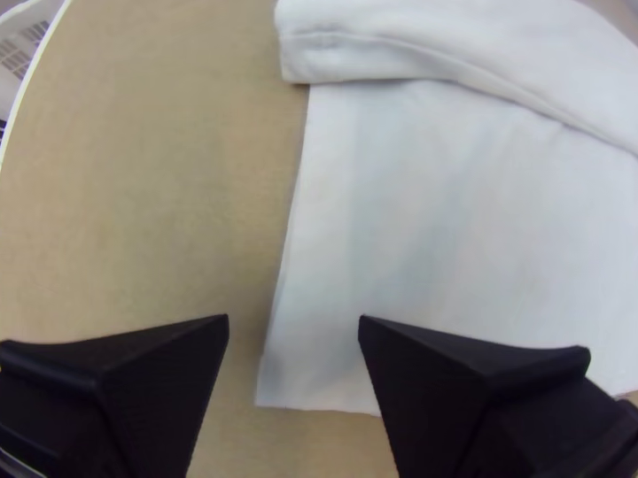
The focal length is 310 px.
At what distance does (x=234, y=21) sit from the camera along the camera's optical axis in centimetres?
14.1

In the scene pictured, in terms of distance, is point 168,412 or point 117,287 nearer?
point 168,412

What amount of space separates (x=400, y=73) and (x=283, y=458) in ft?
0.69

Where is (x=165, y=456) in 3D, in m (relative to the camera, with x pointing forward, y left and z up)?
(0.055, 0.037, -0.055)

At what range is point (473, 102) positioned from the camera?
13.9 cm

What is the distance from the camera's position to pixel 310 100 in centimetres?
13.9

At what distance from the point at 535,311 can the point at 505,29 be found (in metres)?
0.17

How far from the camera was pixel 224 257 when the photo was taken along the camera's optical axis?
13.6 centimetres

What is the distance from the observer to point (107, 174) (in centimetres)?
13.8

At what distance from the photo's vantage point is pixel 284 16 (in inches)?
4.42

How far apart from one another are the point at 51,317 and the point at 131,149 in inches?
4.74

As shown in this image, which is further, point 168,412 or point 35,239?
point 35,239

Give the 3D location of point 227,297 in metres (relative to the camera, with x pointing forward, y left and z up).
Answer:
(0.135, 0.042, -0.027)

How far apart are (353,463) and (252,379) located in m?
0.07

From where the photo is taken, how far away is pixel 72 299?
13.4 cm

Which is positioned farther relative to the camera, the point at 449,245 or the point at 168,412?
the point at 449,245

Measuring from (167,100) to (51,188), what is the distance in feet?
0.32

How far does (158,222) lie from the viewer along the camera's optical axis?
0.14m

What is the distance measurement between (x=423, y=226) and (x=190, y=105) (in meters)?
0.13

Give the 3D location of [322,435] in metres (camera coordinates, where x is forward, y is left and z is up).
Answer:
(0.132, -0.004, -0.100)

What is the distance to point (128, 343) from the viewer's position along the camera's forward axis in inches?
2.24
